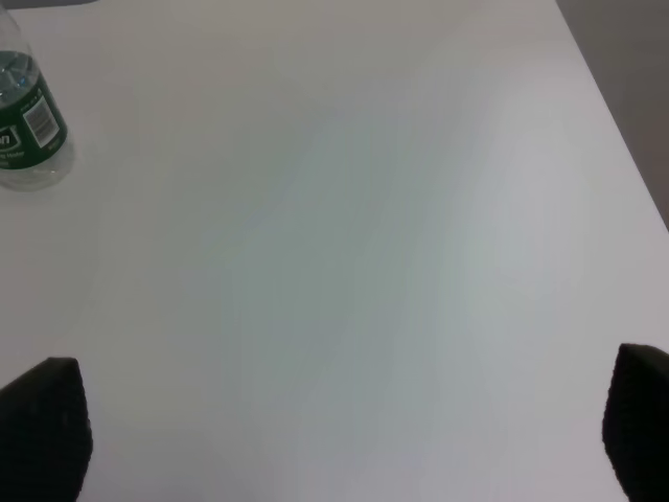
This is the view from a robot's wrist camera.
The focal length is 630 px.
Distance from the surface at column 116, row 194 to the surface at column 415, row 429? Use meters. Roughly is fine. Roughly 0.26 m.
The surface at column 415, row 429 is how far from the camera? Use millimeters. Roughly 349 mm.
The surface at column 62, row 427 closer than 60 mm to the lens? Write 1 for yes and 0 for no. 0
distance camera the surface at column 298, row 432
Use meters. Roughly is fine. Roughly 0.35 m.
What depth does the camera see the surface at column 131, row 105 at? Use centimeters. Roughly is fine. Roughly 50 cm.
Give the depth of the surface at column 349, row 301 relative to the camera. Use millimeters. Roughly 397 mm.
